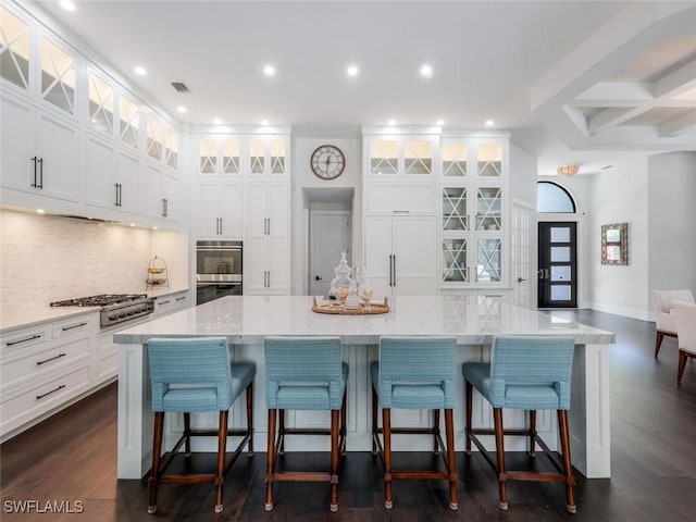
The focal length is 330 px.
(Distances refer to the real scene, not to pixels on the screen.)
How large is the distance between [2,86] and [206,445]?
9.10 ft

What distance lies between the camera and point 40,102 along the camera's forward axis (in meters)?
2.55

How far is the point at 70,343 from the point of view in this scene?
276cm

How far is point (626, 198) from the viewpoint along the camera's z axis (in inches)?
284

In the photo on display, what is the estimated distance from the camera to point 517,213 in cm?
586

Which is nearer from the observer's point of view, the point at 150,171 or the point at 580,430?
the point at 580,430

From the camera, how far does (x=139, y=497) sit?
179 cm

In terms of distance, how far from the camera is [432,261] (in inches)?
194

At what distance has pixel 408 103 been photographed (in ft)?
13.7

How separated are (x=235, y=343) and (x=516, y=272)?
5389 mm

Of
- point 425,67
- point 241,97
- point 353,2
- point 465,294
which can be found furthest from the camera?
point 465,294

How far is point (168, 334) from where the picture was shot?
1824 millimetres

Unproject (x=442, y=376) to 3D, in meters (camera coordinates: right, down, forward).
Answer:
(0.48, 0.59, 1.71)

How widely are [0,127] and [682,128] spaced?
7.20 meters

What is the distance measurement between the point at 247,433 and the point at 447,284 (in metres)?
3.70

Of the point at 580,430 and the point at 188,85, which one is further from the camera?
the point at 188,85

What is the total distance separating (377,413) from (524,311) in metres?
1.37

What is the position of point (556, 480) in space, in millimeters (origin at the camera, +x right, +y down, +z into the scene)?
(1074, 1130, 1723)

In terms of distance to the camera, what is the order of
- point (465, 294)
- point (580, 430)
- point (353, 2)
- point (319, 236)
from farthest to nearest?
point (319, 236) > point (465, 294) > point (353, 2) > point (580, 430)

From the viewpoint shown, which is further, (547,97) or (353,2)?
(547,97)

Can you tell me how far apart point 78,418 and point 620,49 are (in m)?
5.20

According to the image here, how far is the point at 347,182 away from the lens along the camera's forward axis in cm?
540

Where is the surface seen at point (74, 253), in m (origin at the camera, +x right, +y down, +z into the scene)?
(-2.80, -0.07, 3.41)
